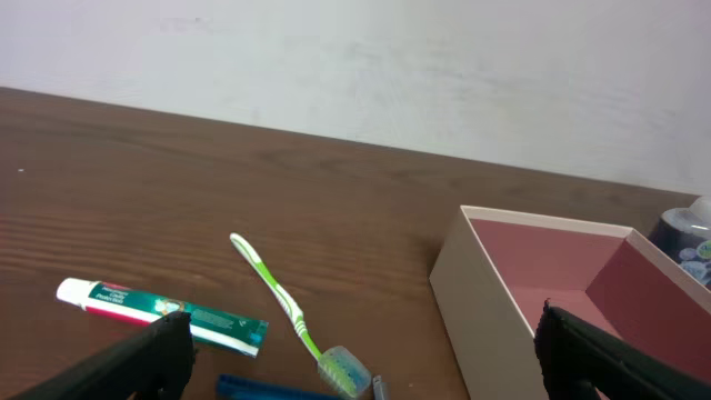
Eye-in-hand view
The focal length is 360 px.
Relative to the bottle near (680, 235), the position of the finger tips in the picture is lower.
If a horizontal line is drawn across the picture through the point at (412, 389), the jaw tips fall above it.
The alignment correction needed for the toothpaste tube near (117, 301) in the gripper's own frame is 16.9 cm to the left and 10.2 cm down.
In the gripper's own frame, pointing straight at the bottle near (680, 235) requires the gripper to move down.
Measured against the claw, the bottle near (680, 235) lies right.
